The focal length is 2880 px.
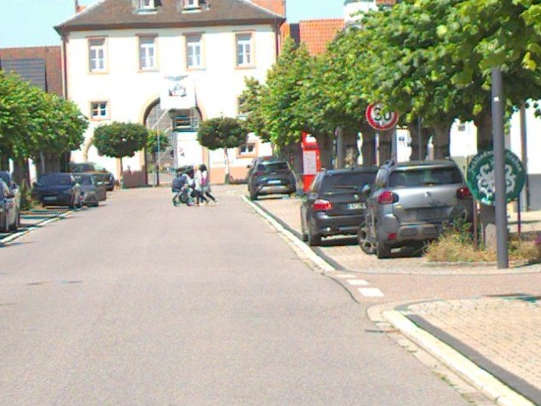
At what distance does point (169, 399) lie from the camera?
19197 mm

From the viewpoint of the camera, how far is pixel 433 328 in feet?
92.0

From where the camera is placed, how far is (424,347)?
25350 mm

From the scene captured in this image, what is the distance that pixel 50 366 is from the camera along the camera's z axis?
2272cm

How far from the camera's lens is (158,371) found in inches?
874

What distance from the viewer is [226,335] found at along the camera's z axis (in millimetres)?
26882

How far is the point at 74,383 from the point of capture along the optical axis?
2070cm
